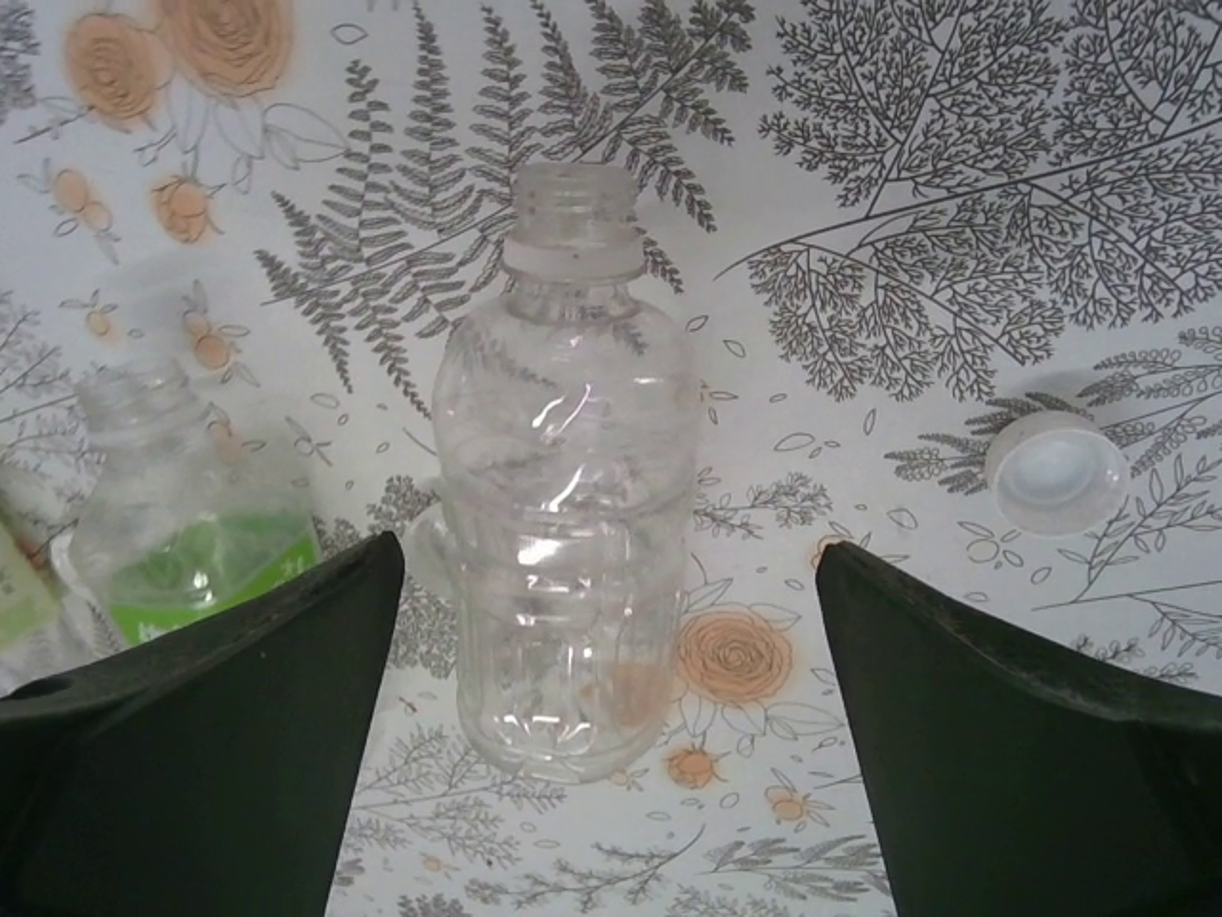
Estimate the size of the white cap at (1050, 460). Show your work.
Physical span ≈ 3.3 cm
Opposite edges: (1028, 415), (1085, 530)
Apparent span = √((1085 − 1028)² + (530 − 415)²) = 128 px
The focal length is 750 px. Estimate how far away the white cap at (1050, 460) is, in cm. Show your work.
Depth = focal length × physical span / apparent span = 750 × 3.3 / 128 = 19.3 cm
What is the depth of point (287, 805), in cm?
9.9
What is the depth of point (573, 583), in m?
0.25
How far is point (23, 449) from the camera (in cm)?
28.3
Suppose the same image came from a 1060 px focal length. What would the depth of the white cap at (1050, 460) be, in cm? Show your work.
Depth = focal length × physical span / apparent span = 1060 × 3.3 / 128 = 27.3 cm
